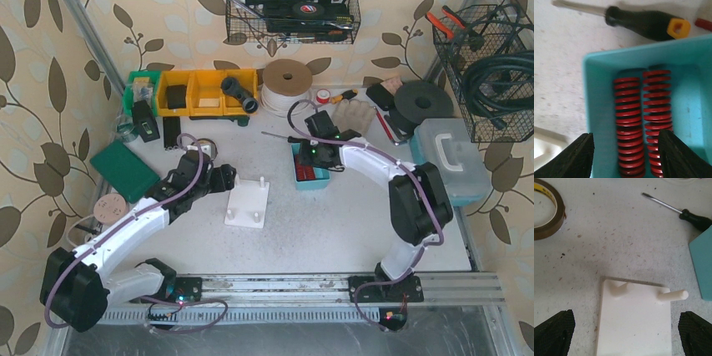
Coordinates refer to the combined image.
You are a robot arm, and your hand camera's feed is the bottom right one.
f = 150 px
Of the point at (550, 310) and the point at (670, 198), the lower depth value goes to the point at (550, 310).
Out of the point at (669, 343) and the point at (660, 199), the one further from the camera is the point at (660, 199).
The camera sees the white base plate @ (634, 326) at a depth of twenty-two centimetres.
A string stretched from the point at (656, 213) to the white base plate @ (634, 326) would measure twenty-four centimetres.
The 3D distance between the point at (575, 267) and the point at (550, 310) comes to seven centimetres.
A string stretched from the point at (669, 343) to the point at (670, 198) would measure thirty-one centimetres.
